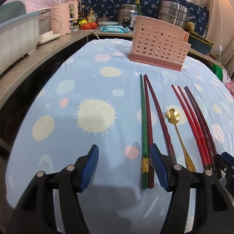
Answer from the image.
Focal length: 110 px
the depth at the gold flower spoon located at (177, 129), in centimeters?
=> 16.7 centimeters
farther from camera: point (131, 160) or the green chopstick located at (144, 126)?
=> the green chopstick located at (144, 126)
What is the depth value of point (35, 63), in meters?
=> 0.217 meters
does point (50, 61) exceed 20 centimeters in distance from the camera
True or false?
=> true
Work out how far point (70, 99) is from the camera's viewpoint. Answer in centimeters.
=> 19.2 centimeters
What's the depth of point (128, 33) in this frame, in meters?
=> 0.607 meters
